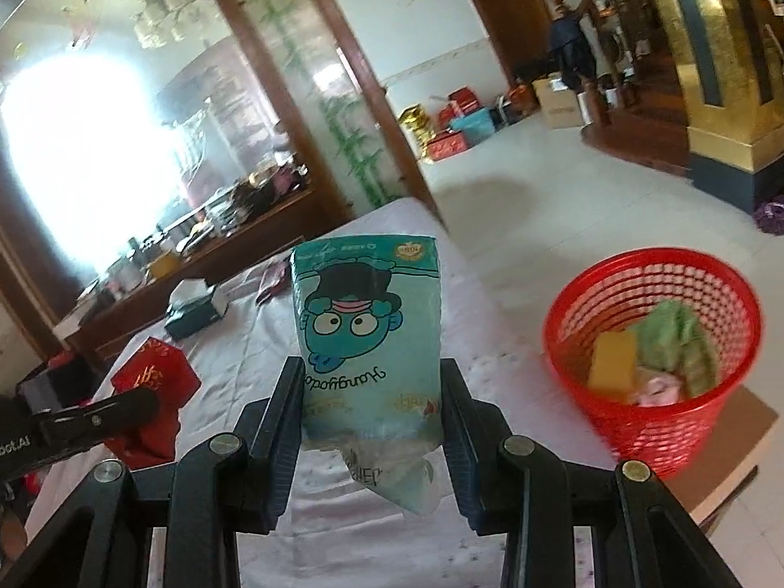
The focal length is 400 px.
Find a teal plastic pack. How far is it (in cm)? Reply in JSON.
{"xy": [365, 294], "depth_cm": 11.6}
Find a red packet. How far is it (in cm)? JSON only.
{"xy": [159, 365], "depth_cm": 19.9}
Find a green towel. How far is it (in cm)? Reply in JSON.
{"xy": [673, 341], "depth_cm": 26.6}
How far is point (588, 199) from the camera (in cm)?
206.0
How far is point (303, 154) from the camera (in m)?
1.108
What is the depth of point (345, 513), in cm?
29.5
